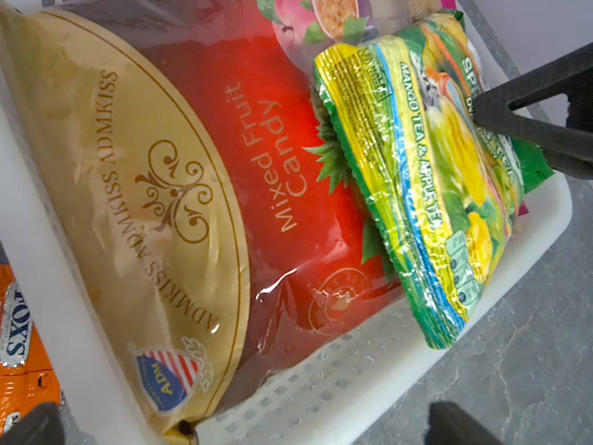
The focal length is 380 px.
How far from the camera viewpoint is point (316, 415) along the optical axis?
0.180m

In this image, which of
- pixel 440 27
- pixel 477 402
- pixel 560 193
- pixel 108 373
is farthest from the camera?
pixel 477 402

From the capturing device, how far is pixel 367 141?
173mm

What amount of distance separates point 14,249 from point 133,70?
0.081 meters

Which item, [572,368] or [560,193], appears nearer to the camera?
[560,193]

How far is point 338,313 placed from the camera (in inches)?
7.38

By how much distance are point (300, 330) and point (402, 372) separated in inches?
2.43

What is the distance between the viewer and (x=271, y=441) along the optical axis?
17.1 centimetres

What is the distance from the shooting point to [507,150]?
0.235 meters

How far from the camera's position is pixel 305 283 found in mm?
170

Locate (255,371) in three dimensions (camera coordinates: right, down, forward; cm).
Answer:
(-1.9, 6.2, 16.9)

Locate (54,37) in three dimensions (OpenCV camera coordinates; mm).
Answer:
(-98, -70, 137)

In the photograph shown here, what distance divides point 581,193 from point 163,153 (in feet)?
1.880

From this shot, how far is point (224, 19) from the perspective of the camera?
165mm

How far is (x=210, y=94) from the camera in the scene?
0.156 meters

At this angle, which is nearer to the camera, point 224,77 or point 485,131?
point 224,77

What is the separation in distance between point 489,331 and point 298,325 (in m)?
0.286

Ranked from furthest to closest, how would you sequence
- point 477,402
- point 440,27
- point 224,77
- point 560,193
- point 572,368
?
point 572,368, point 477,402, point 560,193, point 440,27, point 224,77

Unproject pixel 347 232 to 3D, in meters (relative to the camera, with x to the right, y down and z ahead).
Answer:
(0.022, 0.004, 0.179)

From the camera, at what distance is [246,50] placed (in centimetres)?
16.6

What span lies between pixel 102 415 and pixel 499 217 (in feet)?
0.676

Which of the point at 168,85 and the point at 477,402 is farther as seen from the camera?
the point at 477,402

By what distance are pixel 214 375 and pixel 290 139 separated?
0.100 meters
